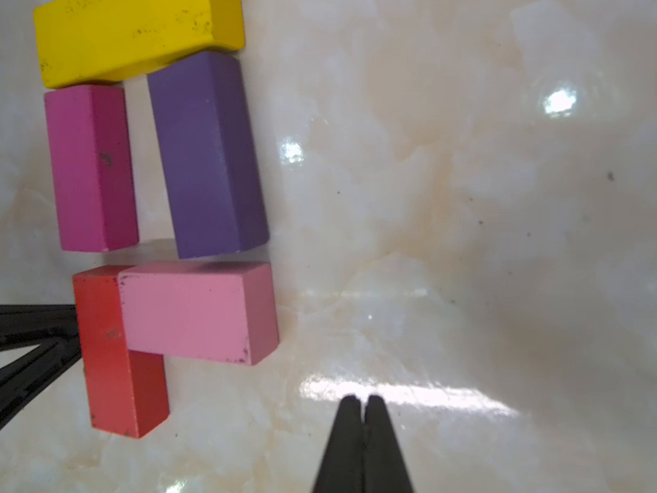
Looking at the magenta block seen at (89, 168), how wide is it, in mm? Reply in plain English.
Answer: The real-world width of the magenta block seen at (89, 168) is close to 32 mm.
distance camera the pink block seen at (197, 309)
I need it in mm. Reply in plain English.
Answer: The z-distance from the camera to the pink block seen at (197, 309) is 142 mm.
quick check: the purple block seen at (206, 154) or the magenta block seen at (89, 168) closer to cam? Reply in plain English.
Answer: The nearer to the camera, of the purple block seen at (206, 154) and the magenta block seen at (89, 168), is the purple block.
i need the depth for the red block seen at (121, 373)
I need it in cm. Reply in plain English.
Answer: The estimated depth of the red block seen at (121, 373) from the camera is 16.0 cm.
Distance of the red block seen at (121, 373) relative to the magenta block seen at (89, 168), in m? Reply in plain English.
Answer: The red block seen at (121, 373) lies at a distance from the magenta block seen at (89, 168) of about 0.076 m.
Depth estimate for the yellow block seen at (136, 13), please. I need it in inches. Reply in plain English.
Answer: The yellow block seen at (136, 13) lies at roughly 5.6 in from the camera.
